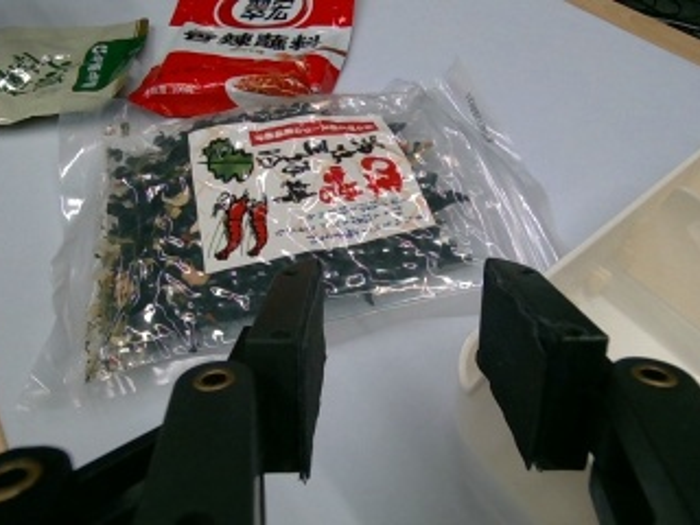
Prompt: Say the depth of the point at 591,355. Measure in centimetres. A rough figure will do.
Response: Depth: 7 cm.

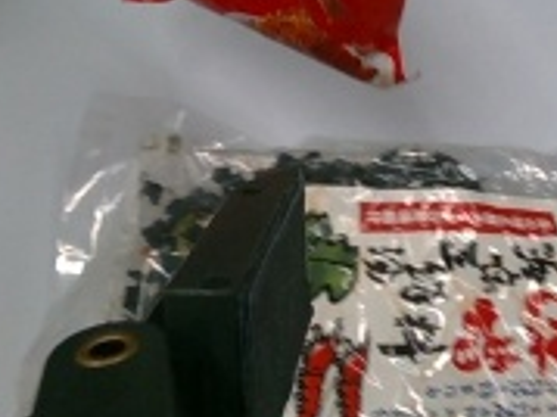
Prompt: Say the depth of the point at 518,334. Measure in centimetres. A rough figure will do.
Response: Depth: 23 cm.

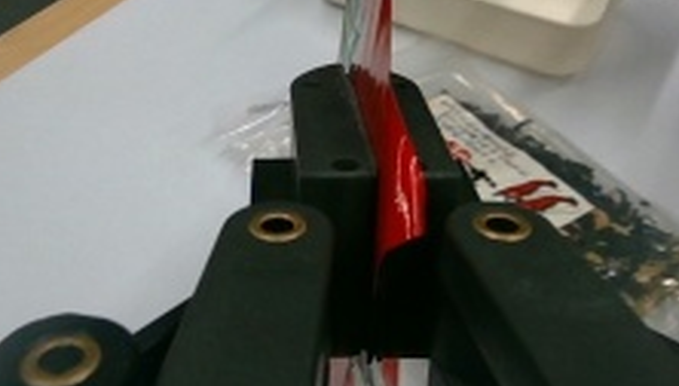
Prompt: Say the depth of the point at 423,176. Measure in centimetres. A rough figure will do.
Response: Depth: 9 cm.

